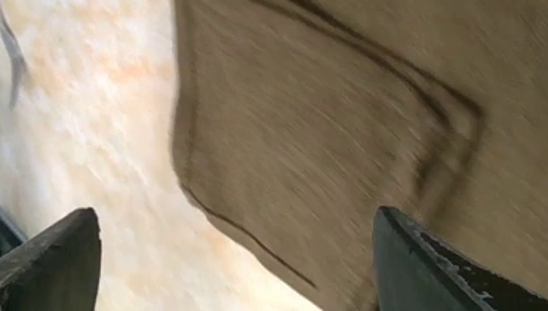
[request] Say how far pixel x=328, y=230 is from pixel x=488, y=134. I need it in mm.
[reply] The Euclidean distance from pixel x=328, y=230 to pixel x=488, y=134 measures 88 mm.
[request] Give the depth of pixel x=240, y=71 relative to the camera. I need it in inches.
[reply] In this image, the depth of pixel x=240, y=71 is roughly 10.4 in.
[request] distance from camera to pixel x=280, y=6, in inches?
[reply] From where the picture was taken, pixel x=280, y=6 is about 9.1 in away.
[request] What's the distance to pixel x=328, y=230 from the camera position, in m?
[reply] From the lens, pixel x=328, y=230 is about 0.257 m away.
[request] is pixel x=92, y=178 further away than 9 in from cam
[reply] yes
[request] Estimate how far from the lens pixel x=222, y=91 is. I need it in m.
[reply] Measured from the camera, pixel x=222, y=91 is 0.278 m away.
